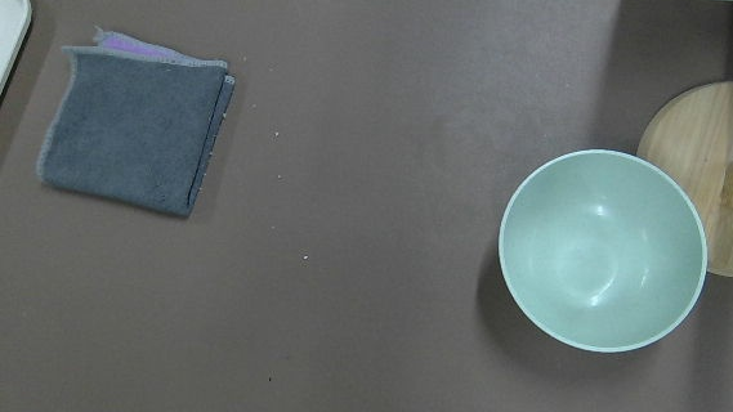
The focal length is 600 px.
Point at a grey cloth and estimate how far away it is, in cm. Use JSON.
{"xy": [133, 131], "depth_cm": 46.1}
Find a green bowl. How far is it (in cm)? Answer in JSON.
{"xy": [602, 243], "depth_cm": 42.9}
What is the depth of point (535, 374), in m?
0.427
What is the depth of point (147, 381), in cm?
43.5
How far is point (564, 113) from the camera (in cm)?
46.3
